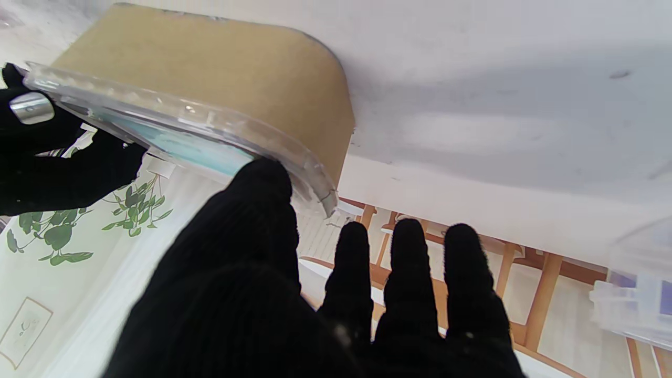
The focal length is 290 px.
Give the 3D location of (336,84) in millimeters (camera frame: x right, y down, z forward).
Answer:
(0, -48, 136)

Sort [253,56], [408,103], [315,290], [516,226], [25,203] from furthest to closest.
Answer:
[315,290] → [516,226] → [25,203] → [408,103] → [253,56]

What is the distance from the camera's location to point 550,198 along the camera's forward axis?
0.625 feet

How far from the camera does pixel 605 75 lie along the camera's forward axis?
98 millimetres

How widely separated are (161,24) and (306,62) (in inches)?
3.08

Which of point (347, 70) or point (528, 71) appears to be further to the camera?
point (347, 70)

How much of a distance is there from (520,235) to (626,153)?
0.17m

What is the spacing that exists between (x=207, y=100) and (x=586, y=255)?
1.107ft

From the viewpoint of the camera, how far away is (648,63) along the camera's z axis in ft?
0.29

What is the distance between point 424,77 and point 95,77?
14.8cm

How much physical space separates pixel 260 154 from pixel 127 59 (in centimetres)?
8.3

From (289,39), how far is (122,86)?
0.246 feet

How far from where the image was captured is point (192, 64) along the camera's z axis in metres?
0.12

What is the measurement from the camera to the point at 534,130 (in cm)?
13.6

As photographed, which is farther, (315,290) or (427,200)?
(315,290)

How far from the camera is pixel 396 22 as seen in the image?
108 mm

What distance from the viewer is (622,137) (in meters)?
0.12

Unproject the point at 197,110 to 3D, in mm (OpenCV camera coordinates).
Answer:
(-54, -30, 112)

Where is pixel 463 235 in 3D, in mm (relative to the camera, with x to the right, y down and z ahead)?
(56, 22, 126)

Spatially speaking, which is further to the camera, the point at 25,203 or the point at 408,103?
the point at 25,203

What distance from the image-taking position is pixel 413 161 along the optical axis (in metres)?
0.21

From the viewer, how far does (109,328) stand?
1.862ft

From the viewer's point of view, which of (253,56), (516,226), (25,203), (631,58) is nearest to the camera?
(631,58)
